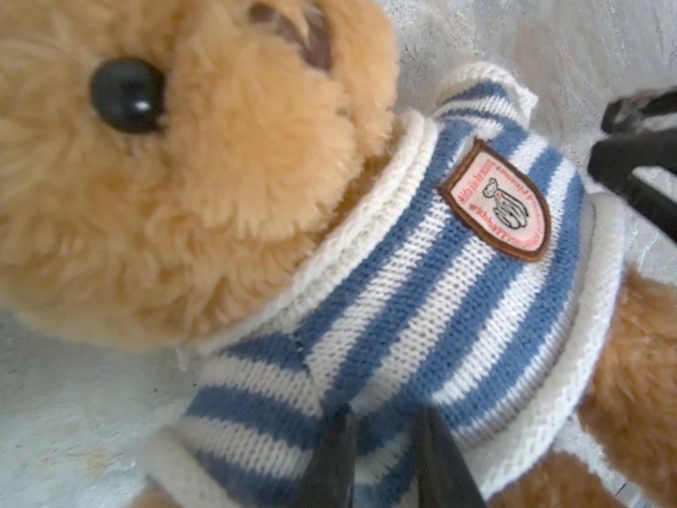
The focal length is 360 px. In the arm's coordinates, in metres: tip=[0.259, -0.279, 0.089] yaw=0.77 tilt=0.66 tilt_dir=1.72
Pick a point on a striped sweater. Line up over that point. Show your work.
Striped sweater: pixel (414, 318)
Spot straight below the gripper: (381, 423)
Offset right in the picture ≈ 0.005 m
Offset up in the picture ≈ 0.026 m
Picture right, in the arm's axes = (cos(yaw), sin(yaw)) = (cos(0.77), sin(0.77)) = (0.718, 0.696)
Picture up, in the arm's axes = (-sin(yaw), cos(yaw)) = (-0.696, 0.718)
Move = offset right × picture right + offset up × picture up = 0.005 × (0.718, 0.696) + 0.026 × (-0.696, 0.718) = (-0.015, 0.022) m
Target = tip + move = (0.259, -0.279) + (-0.015, 0.022) = (0.244, -0.257) m
Distance to move = √((-0.015)² + 0.022²) = 0.027 m
Lined up already (within 0.02 m)? 0.027 ≥ 0.02, so no
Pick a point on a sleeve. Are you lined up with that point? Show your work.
Sleeve: pixel (482, 91)
Spot straight below the gripper: (381, 423)
Offset right in the picture ≈ 0.052 m
Offset up in the picture ≈ 0.098 m
Picture right, in the arm's axes = (cos(yaw), sin(yaw)) = (cos(0.77), sin(0.77)) = (0.718, 0.696)
Picture up, in the arm's axes = (-sin(yaw), cos(yaw)) = (-0.696, 0.718)
Move = offset right × picture right + offset up × picture up = 0.052 × (0.718, 0.696) + 0.098 × (-0.696, 0.718) = (-0.031, 0.107) m
Target = tip + move = (0.259, -0.279) + (-0.031, 0.107) = (0.228, -0.172) m
Distance to move = √((-0.031)² + 0.107²) = 0.111 m
Lined up (within 0.02 m)? 0.111 ≥ 0.02, so no
